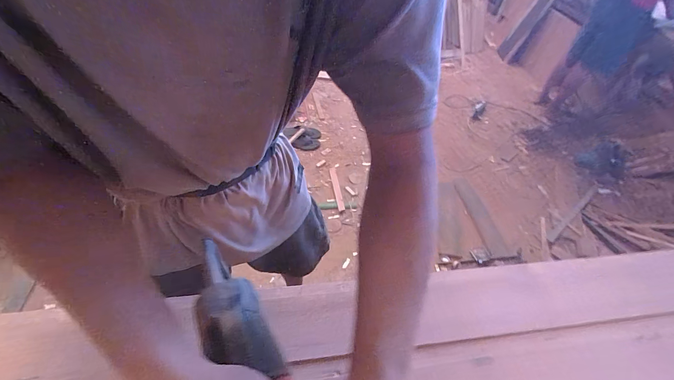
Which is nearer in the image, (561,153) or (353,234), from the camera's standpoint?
(353,234)

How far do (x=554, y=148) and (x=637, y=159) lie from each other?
18.53 inches

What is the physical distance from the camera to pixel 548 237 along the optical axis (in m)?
1.640

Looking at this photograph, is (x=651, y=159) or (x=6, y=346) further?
(x=651, y=159)

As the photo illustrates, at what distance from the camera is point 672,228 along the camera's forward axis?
1672 mm

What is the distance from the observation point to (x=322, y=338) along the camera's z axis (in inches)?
13.93

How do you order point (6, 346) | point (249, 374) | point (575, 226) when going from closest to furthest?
point (249, 374) < point (6, 346) < point (575, 226)

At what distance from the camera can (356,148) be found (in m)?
2.047

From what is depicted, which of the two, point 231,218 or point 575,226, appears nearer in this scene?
point 231,218

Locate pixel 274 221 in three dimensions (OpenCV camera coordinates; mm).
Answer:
(-122, 61, 587)

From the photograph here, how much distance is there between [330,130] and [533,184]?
1391 millimetres

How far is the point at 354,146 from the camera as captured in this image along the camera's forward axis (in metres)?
2.050

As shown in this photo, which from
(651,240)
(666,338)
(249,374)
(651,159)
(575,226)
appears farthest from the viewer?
(651,159)

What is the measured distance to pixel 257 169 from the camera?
1.575ft

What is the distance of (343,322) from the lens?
37.1 cm

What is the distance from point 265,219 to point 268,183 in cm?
8.2

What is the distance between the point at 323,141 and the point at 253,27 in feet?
6.118

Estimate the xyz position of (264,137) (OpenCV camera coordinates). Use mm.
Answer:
(-87, -62, 359)

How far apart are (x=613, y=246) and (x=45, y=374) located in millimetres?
2182

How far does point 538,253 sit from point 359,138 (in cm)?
125.3

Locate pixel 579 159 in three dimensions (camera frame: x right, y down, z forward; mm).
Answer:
(1689, -215, 2095)

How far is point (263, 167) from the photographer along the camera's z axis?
0.489 m

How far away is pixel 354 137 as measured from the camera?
6.885ft
